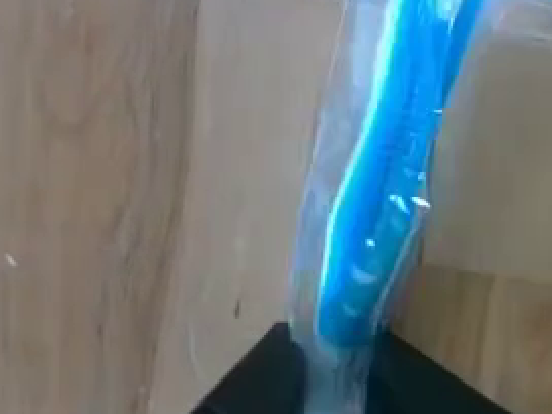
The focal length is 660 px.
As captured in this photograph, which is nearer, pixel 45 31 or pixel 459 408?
pixel 459 408

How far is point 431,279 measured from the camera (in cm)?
10.2

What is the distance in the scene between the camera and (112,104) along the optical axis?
0.098 m

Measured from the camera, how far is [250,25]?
0.099 meters

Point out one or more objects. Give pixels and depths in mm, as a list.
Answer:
- blue toothbrush [396,165]: 96 mm

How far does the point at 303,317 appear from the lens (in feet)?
0.325

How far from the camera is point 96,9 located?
9.8 centimetres

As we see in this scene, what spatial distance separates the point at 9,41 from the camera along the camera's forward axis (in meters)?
0.097

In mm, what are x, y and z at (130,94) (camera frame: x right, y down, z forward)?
(-22, -17, 99)

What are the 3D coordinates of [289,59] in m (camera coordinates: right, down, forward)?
(0.002, -0.022, 0.100)

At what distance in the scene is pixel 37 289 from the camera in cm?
9.9

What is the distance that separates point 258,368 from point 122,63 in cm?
4.9

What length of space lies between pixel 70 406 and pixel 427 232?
0.202ft

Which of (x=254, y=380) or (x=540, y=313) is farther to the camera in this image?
(x=540, y=313)

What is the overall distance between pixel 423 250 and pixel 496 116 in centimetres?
2.3

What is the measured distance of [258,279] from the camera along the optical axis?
0.330 feet

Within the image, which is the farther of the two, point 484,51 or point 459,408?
point 484,51
